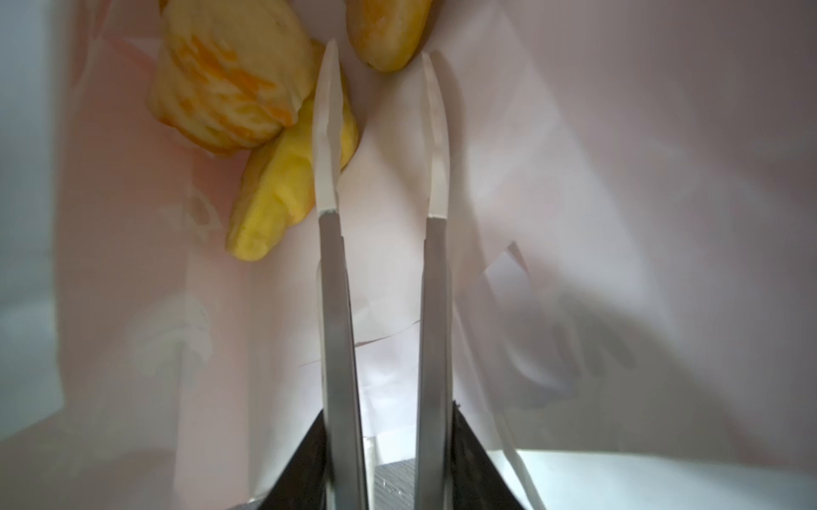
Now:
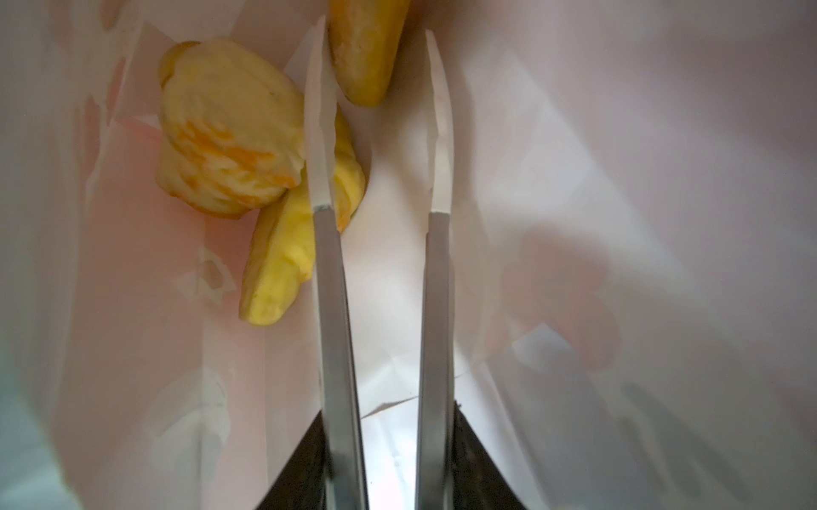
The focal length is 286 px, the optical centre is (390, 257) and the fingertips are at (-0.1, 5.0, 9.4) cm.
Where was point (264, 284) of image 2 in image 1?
[252, 217]
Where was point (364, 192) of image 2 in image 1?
[357, 146]
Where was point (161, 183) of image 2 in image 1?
[151, 106]
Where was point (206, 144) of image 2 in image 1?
[209, 63]
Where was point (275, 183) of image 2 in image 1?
[272, 117]
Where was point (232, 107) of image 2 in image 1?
[239, 28]
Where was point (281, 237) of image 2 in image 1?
[273, 175]
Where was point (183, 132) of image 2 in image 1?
[186, 46]
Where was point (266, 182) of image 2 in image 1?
[263, 116]
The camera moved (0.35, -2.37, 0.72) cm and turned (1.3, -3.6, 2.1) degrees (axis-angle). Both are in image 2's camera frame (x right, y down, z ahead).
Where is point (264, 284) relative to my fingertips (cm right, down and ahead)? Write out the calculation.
In image 1: (252, 217)
Lens distortion: small, but non-square pixels can throw off triangulation
Depth by eye: about 15.0 cm
Right of the camera = (x - centre x) * depth / focal length = (264 - 390) * 15.0 / 286 = -6.6 cm
Down from the camera = (y - centre y) * depth / focal length = (284 - 257) * 15.0 / 286 = 1.4 cm
From the fingertips = (right, down, depth) - fingertips = (-6.6, 1.4, 15.0) - (-0.1, 5.0, 9.4) = (-6.5, -3.6, 5.6) cm
Between the fingers? no
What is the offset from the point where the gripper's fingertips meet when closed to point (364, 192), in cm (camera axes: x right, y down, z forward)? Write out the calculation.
In image 1: (357, 146)
Lens distortion: small, but non-square pixels can throw off triangulation
Depth by eye: about 15.2 cm
Right of the camera: about -1.4 cm
Down from the camera: about -3.3 cm
From the fingertips = (right, down, depth) - fingertips = (-1.4, -3.3, 15.2) - (-0.1, 5.0, 9.4) = (-1.3, -8.3, 5.8) cm
Between the fingers? no
